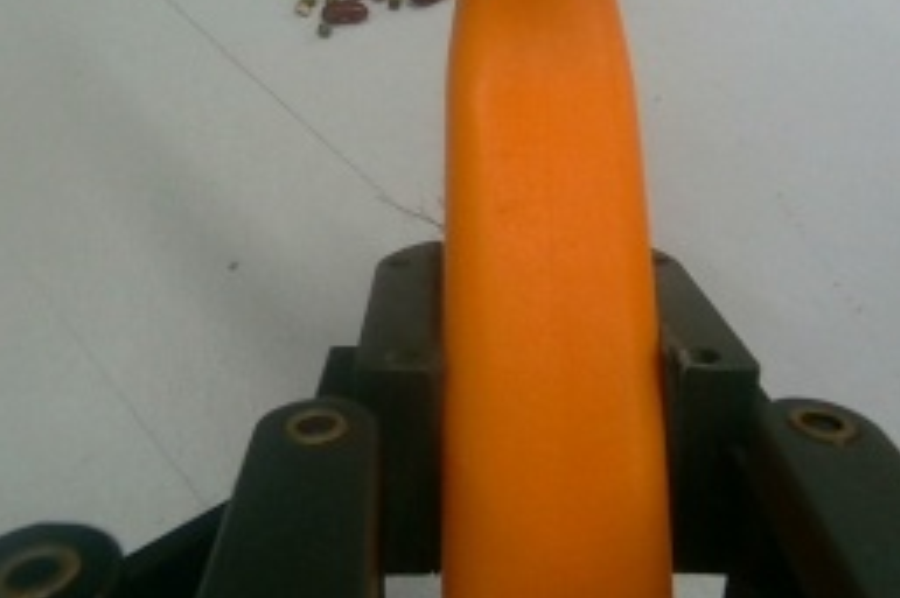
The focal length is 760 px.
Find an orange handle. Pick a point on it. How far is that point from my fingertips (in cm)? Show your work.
Where the fingertips would meet: at (514, 305), depth ≈ 11.2 cm
Orange handle: at (555, 452), depth ≈ 7.5 cm
Ahead = object depth - fingertip depth = 7.5 - 11.2 = -3.7 cm
Right of the fingertips ≈ 0.1 cm
Down from the fingertips ≈ 1.2 cm
Total distance = √(ahead² + right² + down²) = √((-3.7)² + 0.1² + 1.2²) = 3.9 cm
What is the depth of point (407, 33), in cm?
26.4
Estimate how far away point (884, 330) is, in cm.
21.2
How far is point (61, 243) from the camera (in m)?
0.22
